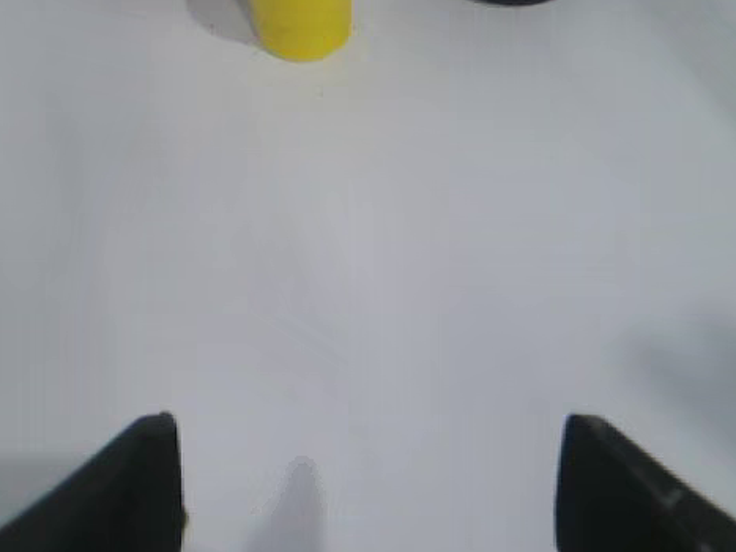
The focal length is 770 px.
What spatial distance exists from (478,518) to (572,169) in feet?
0.525

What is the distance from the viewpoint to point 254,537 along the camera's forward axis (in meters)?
0.263

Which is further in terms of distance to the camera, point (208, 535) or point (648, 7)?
point (648, 7)

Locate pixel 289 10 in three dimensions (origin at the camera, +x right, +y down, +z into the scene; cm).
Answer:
(-3.6, -12.1, 35.2)

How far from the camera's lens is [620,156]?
1.143 feet

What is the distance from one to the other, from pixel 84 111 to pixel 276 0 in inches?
4.18

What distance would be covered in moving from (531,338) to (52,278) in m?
0.195

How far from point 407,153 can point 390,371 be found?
0.108 m

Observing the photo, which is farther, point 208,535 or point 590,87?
point 590,87

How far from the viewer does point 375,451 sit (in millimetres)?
278

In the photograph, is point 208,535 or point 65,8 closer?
point 208,535

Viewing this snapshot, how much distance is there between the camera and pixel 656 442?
0.280 metres

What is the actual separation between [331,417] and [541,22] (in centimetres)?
23.4

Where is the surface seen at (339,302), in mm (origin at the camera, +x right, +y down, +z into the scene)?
(-11, 10, 310)

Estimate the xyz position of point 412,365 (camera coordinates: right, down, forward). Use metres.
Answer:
(0.017, 0.034, 0.296)

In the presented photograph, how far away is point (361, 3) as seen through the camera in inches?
15.95

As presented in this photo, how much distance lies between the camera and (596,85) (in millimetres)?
371

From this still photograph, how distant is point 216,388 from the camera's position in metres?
0.292

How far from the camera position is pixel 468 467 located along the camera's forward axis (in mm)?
275

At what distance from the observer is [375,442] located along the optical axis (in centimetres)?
28.0

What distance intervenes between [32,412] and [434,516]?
152 millimetres
